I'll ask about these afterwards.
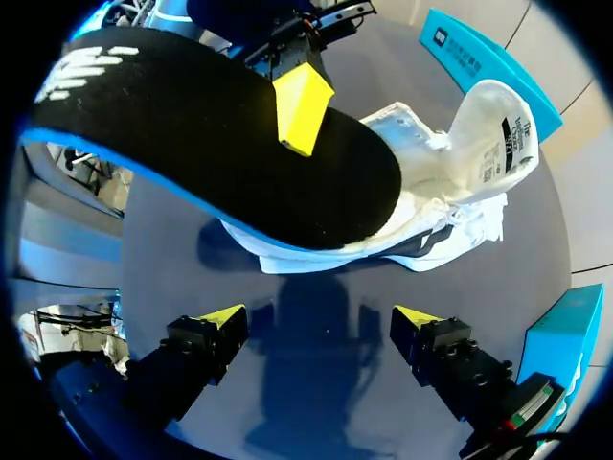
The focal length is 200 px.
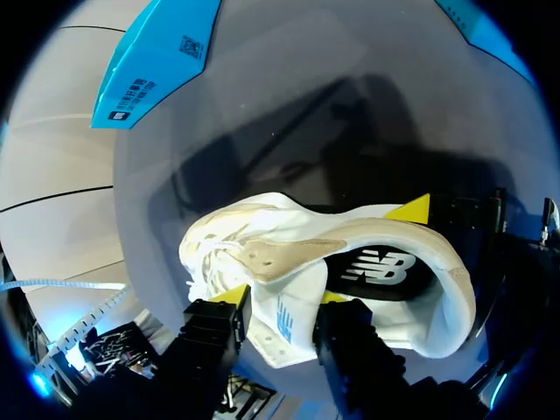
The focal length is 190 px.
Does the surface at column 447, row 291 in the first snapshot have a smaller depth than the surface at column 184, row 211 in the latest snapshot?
Yes
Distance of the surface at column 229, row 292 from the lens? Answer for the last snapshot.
Roughly 10.3 cm
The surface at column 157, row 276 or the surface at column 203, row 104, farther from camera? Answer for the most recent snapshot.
The surface at column 157, row 276
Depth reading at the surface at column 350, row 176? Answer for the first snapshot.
Roughly 10.0 cm
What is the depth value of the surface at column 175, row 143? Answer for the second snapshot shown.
Roughly 26.7 cm
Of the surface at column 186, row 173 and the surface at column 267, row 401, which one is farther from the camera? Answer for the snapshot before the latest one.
The surface at column 267, row 401
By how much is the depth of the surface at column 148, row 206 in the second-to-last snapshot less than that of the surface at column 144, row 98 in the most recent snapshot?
3.9 cm
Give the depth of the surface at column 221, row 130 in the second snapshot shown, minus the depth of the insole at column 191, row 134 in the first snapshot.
17.1 cm
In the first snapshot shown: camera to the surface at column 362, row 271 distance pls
Roughly 19.5 cm
